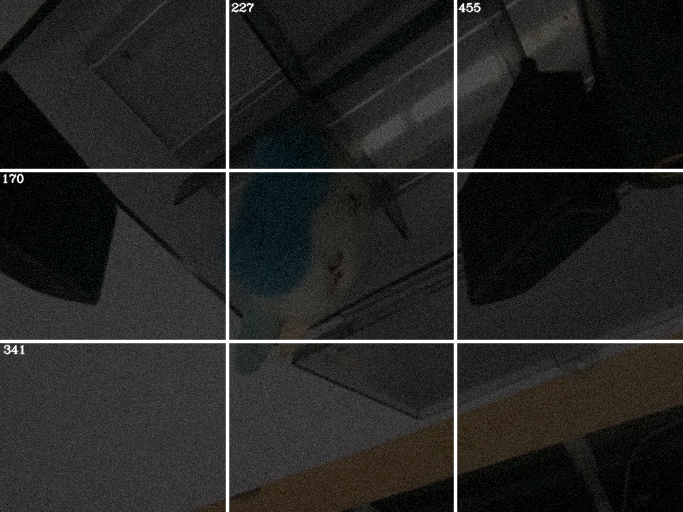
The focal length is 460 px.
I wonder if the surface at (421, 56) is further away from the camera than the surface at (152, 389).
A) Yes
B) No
B
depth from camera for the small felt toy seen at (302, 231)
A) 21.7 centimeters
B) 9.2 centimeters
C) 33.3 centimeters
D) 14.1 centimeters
D
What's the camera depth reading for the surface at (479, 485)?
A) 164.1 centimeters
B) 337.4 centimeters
A
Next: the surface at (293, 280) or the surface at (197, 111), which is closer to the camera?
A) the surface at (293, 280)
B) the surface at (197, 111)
A
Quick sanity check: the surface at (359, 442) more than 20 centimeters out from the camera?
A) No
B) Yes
B
